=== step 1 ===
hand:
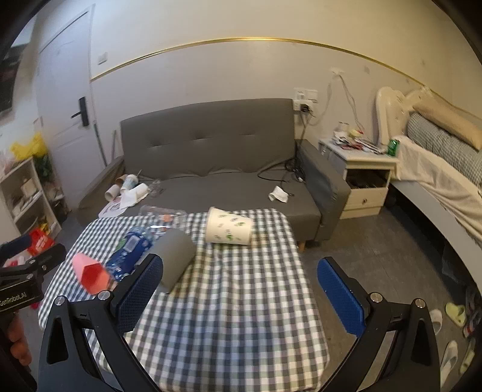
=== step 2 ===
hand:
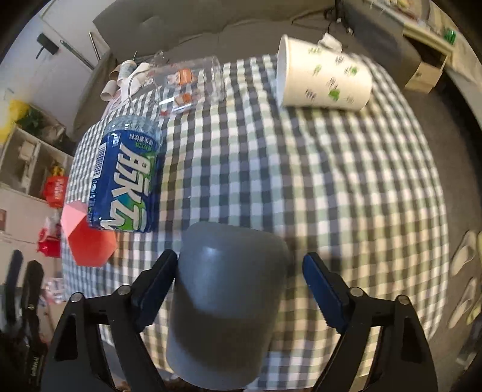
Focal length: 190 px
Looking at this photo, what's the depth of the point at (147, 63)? Close to 58.4 centimetres.
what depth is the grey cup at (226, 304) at 8.4 centimetres from the camera.
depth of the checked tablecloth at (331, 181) The checked tablecloth at (331, 181) sits about 14.1 centimetres away.
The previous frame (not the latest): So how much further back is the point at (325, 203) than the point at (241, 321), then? Around 53.1 centimetres, I think.
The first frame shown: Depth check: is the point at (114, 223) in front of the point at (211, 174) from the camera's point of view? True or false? true
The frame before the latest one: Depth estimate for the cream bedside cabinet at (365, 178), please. That's 123.4 centimetres.
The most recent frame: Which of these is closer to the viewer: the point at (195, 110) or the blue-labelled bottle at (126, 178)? The blue-labelled bottle at (126, 178) is nearer.
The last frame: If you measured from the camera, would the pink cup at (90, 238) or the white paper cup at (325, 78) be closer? Closer: the white paper cup
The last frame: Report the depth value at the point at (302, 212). Maybe 14.5 centimetres.
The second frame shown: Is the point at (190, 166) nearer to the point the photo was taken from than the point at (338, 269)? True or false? false
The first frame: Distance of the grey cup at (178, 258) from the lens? Roughly 28.7 centimetres from the viewpoint.
